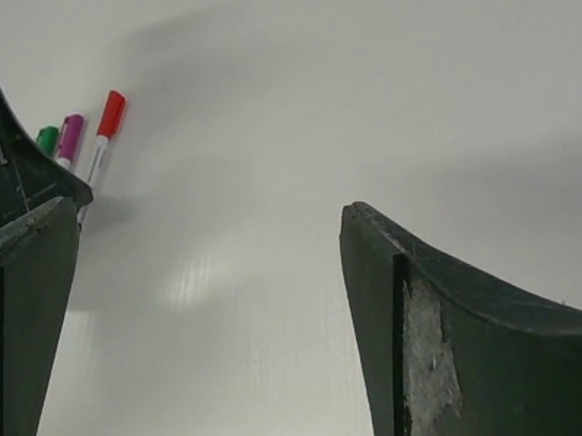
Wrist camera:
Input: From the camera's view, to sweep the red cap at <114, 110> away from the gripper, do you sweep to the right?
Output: No.
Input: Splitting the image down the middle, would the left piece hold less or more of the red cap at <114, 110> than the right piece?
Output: More.
